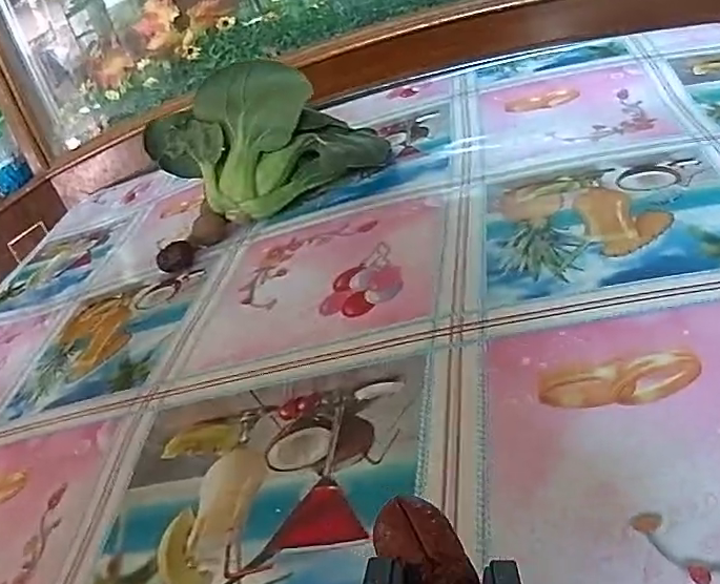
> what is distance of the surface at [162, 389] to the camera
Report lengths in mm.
281 millimetres
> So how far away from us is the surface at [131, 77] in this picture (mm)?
1270 millimetres
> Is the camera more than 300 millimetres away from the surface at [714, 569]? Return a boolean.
False
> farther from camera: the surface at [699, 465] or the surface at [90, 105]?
The surface at [90, 105]
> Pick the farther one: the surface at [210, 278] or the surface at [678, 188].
The surface at [210, 278]
